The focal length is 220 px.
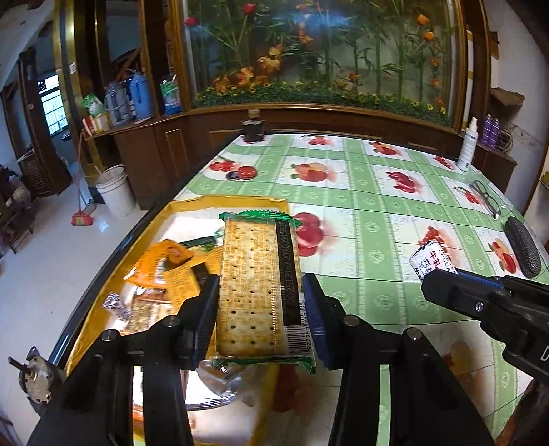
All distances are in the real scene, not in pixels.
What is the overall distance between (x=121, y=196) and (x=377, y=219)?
187.1cm

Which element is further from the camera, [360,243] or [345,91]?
[345,91]

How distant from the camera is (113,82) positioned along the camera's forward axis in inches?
40.20

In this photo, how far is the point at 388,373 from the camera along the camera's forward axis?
149 millimetres

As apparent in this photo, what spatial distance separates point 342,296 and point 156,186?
1.596m

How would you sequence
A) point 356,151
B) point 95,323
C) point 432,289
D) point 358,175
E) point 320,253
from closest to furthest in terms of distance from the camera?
point 432,289 < point 95,323 < point 320,253 < point 358,175 < point 356,151

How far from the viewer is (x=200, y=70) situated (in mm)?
1117

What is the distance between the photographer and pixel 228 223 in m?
0.138

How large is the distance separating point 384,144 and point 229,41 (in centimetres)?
111.9

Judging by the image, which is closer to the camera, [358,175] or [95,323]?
[95,323]

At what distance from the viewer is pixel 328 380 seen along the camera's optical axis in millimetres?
155

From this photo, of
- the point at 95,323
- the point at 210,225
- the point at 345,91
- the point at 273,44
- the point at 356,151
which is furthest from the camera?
the point at 345,91

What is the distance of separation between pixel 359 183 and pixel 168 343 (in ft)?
1.360

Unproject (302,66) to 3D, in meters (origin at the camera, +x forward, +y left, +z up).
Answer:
(1.037, -0.178, 0.903)

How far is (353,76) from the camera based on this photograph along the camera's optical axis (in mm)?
1029

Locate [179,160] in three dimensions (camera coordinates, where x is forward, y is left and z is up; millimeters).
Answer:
(1393, 658, 438)

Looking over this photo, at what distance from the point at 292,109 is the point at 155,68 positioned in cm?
98.9

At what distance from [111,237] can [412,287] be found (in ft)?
6.122

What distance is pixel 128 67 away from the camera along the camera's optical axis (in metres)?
1.172

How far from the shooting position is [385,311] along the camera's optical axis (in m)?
0.203

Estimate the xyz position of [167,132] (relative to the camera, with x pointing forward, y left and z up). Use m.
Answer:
(1.234, 0.694, 0.595)

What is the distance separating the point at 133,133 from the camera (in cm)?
118.9

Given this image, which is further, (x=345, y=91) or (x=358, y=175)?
(x=345, y=91)
